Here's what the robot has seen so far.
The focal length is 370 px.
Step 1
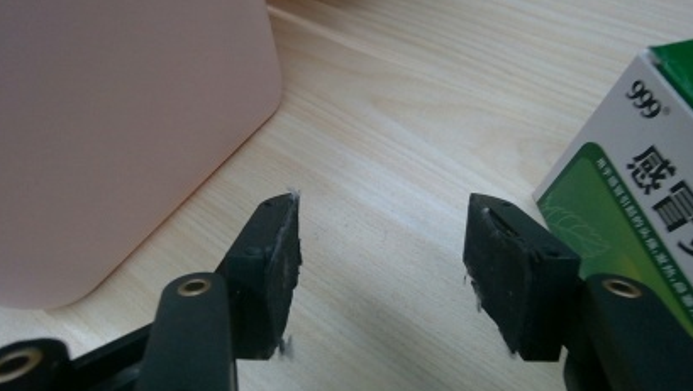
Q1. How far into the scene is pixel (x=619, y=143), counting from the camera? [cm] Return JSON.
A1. {"value_cm": 10.7}

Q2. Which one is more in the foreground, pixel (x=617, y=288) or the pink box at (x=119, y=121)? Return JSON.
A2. {"value": "pixel (x=617, y=288)"}

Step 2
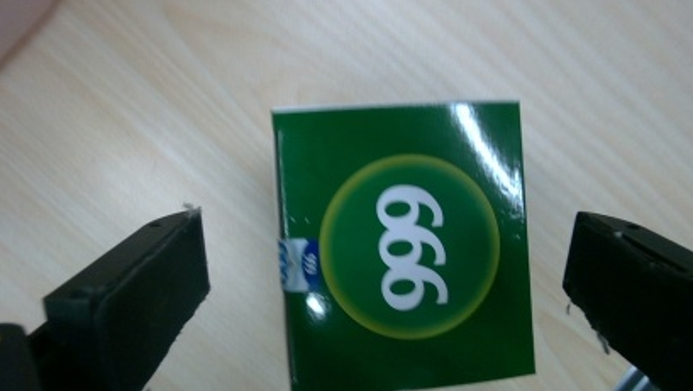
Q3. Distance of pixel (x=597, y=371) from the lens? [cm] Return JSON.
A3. {"value_cm": 19.4}

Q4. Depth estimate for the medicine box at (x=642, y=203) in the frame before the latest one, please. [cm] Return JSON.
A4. {"value_cm": 10.1}

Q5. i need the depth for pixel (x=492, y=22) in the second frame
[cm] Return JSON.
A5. {"value_cm": 18.8}

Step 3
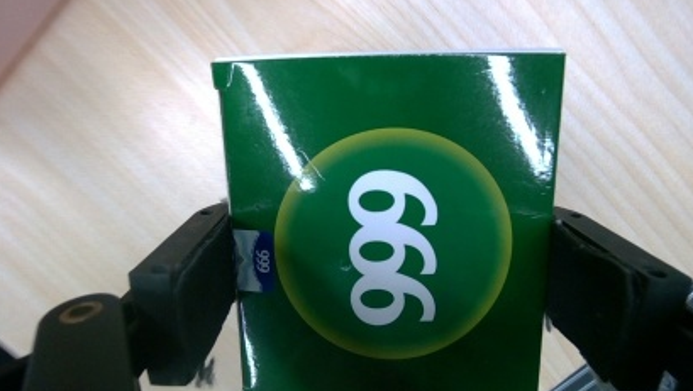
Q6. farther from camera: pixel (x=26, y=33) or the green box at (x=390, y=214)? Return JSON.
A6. {"value": "pixel (x=26, y=33)"}

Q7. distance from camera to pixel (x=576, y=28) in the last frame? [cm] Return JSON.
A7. {"value_cm": 17.8}

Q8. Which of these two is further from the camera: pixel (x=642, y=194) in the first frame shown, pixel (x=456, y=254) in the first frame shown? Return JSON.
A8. {"value": "pixel (x=456, y=254) in the first frame shown"}

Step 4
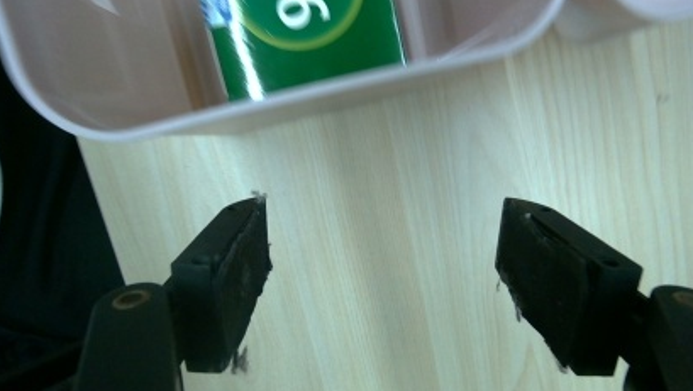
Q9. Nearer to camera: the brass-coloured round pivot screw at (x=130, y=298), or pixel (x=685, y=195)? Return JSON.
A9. {"value": "brass-coloured round pivot screw at (x=130, y=298)"}

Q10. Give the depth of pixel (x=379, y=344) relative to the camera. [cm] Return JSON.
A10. {"value_cm": 25.9}

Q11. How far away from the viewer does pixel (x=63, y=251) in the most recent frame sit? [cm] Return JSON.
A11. {"value_cm": 28.5}

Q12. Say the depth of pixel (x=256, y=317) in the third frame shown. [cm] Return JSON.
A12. {"value_cm": 8.2}

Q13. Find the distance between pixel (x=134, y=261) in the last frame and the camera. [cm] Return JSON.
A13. {"value_cm": 24.2}

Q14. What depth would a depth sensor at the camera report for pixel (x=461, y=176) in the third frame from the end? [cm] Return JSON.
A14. {"value_cm": 10.9}

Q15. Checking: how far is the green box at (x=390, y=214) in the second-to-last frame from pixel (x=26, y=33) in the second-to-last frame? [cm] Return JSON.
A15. {"value_cm": 21.2}

